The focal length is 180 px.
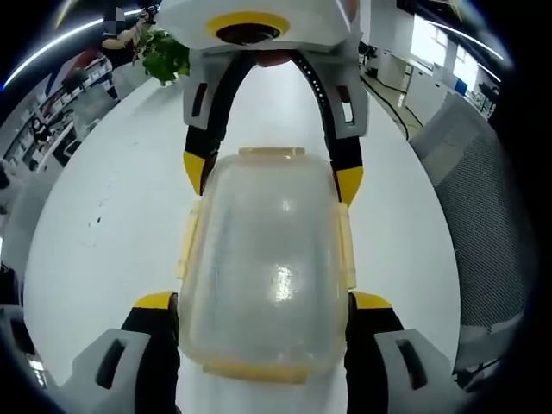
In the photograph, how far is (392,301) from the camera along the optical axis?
14.5 centimetres

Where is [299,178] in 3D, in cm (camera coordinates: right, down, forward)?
(2.9, -3.0, 17.6)

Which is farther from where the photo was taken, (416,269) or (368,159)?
(368,159)

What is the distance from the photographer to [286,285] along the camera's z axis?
0.142 m

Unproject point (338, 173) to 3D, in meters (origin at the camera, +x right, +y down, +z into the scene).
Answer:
(0.049, -0.025, 0.122)

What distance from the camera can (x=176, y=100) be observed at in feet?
1.451

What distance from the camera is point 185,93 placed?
0.103 m

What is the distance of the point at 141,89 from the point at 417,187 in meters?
1.297

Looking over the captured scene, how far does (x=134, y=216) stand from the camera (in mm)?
224

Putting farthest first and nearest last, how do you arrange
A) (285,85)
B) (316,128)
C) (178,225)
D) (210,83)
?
(285,85)
(316,128)
(178,225)
(210,83)

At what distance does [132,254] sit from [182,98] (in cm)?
47.6

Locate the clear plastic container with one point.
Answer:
(263,267)

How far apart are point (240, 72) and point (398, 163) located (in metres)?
0.282

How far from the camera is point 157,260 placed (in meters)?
0.187

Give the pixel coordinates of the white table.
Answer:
[103,216]

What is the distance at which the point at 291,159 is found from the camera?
0.588 ft

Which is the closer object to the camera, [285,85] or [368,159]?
[368,159]

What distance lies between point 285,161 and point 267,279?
113 millimetres

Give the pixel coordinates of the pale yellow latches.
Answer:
(345, 246)

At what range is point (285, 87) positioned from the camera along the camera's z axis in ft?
1.334
